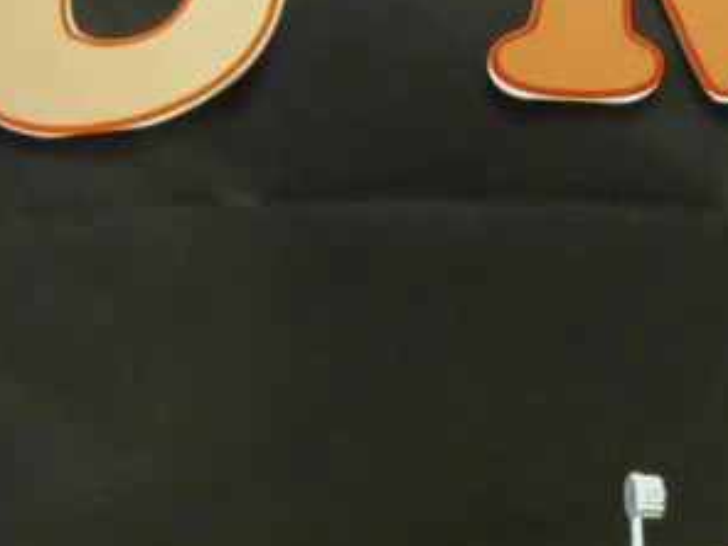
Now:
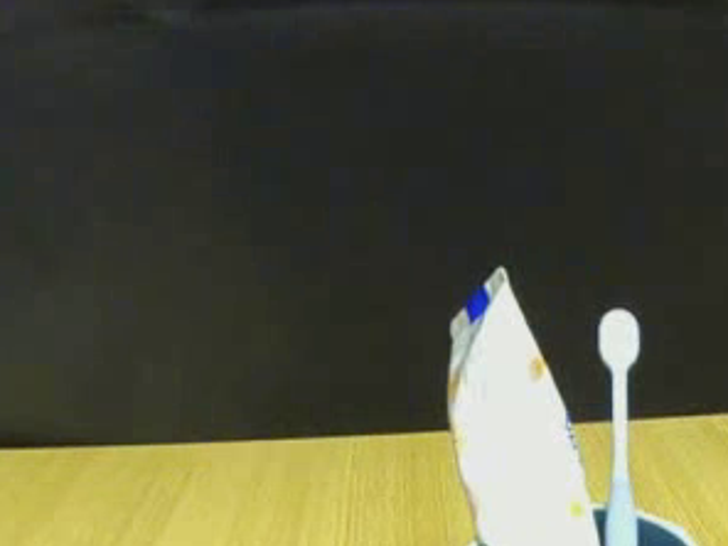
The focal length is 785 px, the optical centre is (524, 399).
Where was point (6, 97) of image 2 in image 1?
[84, 261]
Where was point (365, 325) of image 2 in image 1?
[409, 487]
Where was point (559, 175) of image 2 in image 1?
[578, 352]
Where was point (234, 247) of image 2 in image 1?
[294, 412]
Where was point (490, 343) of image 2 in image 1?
moved
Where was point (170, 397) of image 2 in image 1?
[227, 545]
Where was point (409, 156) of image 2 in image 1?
[450, 336]
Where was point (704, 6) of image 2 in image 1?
[699, 198]
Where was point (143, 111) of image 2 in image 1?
[215, 286]
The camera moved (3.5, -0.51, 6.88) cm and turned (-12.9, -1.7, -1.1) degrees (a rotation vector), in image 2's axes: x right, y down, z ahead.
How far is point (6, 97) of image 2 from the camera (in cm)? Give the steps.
Same point in image 1: (84, 261)
Lens distortion: too large to triangulate
Depth ~ 37.3 cm
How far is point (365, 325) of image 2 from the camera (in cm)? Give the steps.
Same point in image 1: (409, 487)
Lens distortion: too large to triangulate
Depth ~ 49.4 cm
